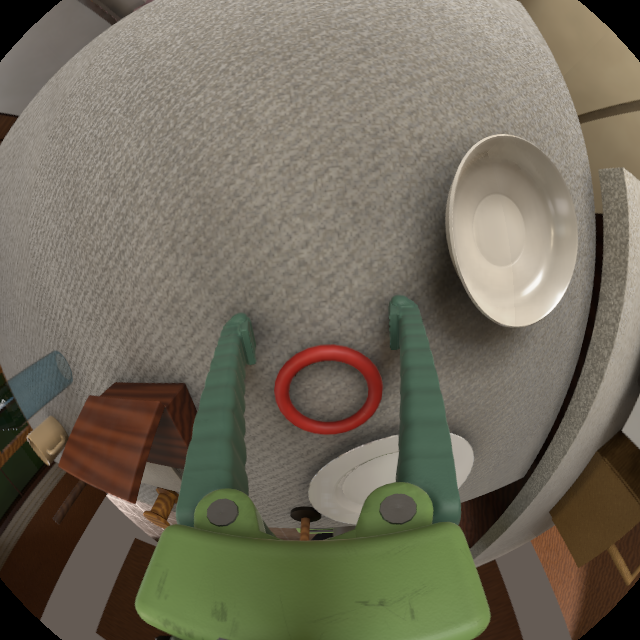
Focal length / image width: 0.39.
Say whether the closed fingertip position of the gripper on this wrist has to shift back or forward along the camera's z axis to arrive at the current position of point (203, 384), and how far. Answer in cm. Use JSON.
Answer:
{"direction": "forward", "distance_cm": 2.8}

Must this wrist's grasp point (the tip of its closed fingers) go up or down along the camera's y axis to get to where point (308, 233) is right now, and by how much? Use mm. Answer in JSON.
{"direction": "up", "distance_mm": 80}

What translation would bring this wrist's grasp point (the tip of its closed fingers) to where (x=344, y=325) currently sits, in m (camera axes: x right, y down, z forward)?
(0.023, 0.001, 0.003)

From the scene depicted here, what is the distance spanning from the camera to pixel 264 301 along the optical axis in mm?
229

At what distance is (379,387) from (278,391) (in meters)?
0.103

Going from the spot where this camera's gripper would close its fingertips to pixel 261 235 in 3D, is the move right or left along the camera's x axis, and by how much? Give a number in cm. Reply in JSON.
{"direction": "left", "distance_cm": 5.3}

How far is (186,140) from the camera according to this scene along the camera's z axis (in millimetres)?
175

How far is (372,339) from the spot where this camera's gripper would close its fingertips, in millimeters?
54

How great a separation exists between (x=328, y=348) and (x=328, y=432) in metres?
0.106

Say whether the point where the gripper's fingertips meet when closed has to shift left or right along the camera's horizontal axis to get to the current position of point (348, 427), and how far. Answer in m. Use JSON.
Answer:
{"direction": "right", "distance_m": 0.032}

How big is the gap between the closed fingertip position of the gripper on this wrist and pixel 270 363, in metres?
0.068

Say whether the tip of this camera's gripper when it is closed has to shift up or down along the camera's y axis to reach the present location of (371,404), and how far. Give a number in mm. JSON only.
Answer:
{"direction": "down", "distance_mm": 86}

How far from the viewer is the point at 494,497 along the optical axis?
0.508m

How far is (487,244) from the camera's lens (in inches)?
7.88

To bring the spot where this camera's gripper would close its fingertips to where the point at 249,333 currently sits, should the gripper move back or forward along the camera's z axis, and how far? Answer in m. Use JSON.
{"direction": "back", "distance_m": 0.036}

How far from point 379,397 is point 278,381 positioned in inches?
4.17

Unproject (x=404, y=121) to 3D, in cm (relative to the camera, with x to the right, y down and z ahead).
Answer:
(7.9, -18.6, 17.1)

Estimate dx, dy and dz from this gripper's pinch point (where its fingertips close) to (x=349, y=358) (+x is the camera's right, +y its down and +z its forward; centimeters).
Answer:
(2.7, 3.2, -0.3)

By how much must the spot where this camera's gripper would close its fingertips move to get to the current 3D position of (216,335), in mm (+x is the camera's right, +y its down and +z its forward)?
(-108, 12, 7)

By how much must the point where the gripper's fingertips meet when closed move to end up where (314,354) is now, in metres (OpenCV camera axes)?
(-0.006, 0.028, -0.004)
